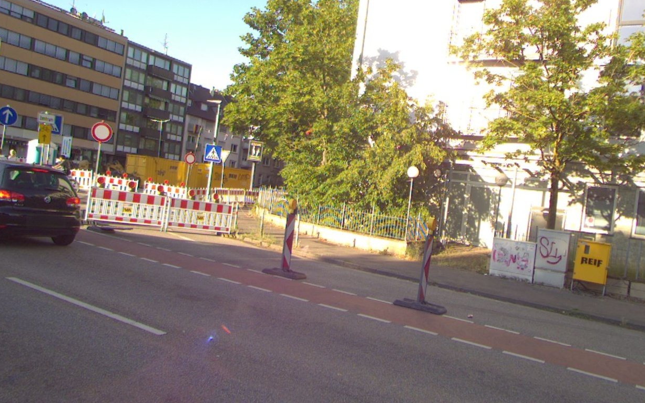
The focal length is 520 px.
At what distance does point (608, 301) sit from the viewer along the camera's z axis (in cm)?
1190

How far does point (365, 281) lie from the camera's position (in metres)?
11.2

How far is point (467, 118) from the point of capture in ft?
77.0

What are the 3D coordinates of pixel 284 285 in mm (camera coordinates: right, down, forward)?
(-657, 1429, 9213)

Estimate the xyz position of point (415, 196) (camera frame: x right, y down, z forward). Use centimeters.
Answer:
(336, -18, 1854)

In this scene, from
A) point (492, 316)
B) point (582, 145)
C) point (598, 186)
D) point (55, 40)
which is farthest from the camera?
point (55, 40)

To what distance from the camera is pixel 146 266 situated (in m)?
9.30

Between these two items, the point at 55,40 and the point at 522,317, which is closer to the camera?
the point at 522,317

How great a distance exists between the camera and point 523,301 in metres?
10.9

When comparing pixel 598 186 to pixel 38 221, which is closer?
pixel 38 221

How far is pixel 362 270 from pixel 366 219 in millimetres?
5000

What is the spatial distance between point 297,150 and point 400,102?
7442mm

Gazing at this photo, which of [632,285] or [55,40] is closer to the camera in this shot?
[632,285]

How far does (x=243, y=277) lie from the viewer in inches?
371

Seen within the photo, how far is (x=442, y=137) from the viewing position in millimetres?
19357

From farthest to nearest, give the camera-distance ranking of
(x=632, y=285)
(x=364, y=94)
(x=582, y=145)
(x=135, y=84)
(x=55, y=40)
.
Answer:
(x=135, y=84) → (x=55, y=40) → (x=364, y=94) → (x=582, y=145) → (x=632, y=285)

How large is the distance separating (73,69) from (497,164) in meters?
58.9

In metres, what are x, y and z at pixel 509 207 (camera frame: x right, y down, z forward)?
(6.99, 0.22, 19.05)

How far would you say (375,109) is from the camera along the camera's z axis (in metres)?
22.1

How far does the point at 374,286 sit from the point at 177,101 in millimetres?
72941

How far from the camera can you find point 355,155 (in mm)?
18646

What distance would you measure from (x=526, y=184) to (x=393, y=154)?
5.82 metres

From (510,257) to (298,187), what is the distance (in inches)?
393
